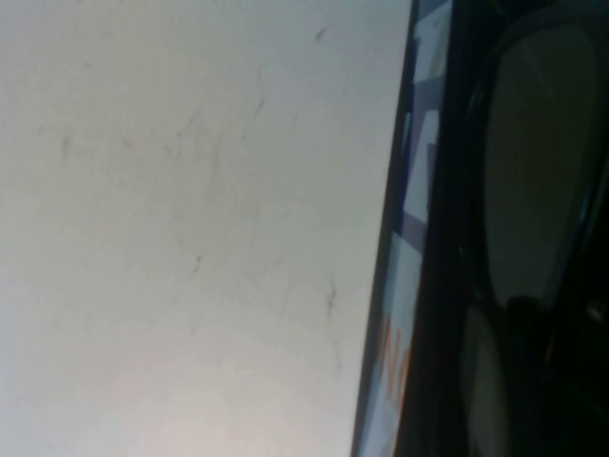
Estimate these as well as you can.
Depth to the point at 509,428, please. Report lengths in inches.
2.9 in
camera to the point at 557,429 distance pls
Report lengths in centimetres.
7.3 cm
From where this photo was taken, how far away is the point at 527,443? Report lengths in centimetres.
7.0 cm
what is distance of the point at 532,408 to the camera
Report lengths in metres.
0.078 m
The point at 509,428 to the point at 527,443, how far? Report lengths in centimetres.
0.4 cm
